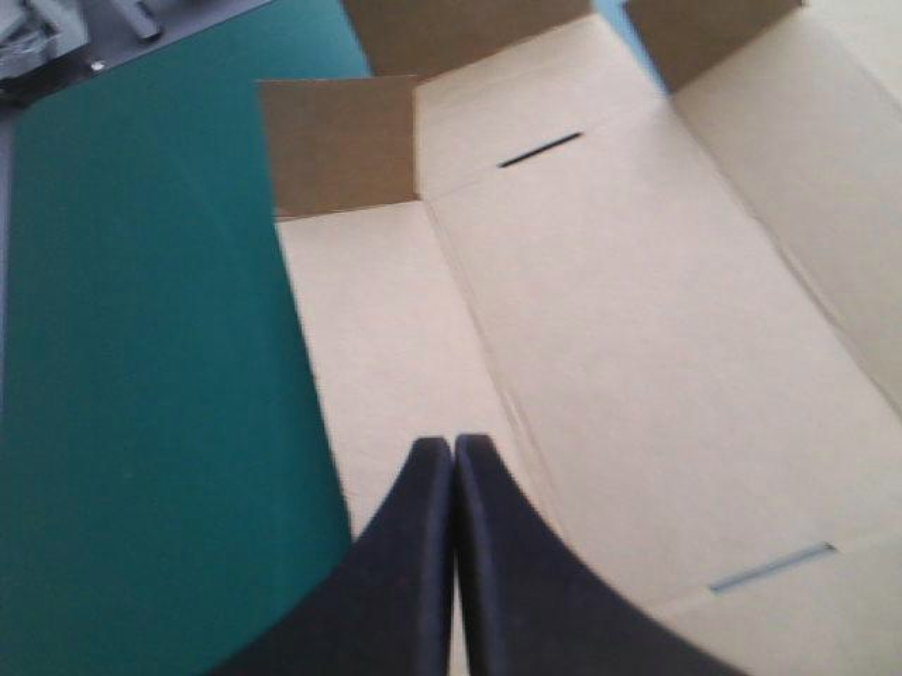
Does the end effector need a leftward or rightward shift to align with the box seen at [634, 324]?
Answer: Right.
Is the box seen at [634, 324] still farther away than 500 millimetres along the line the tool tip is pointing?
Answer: No.
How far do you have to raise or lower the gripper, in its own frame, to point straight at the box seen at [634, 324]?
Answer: 78 millimetres down.
